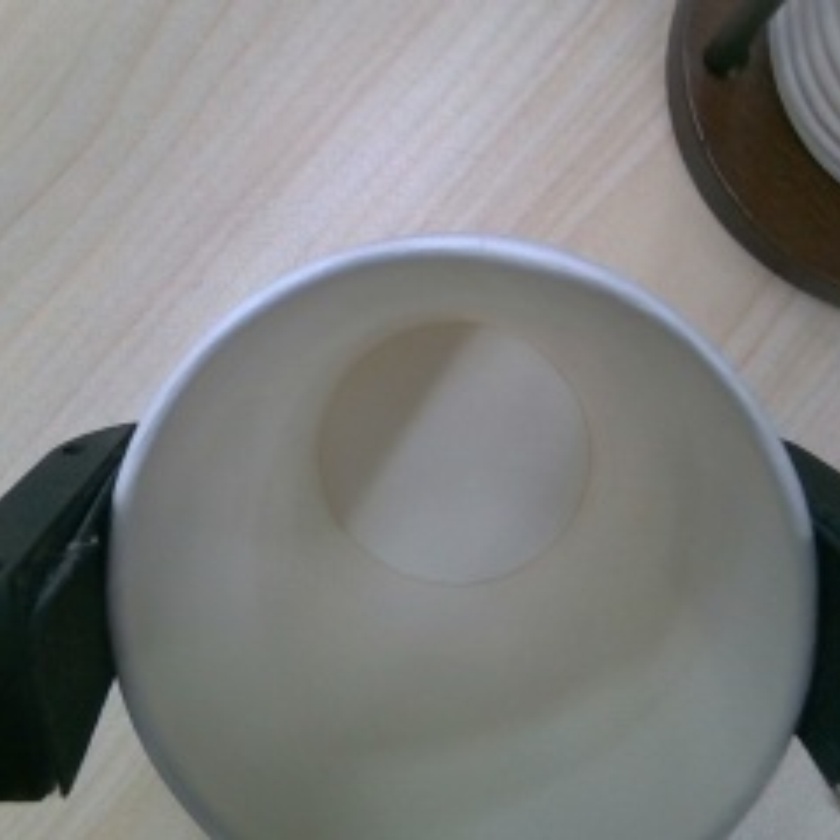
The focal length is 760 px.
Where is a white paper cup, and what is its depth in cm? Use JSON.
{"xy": [463, 621], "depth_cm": 10.2}
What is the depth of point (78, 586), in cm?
7.1
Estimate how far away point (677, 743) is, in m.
0.08
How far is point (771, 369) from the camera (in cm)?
15.7
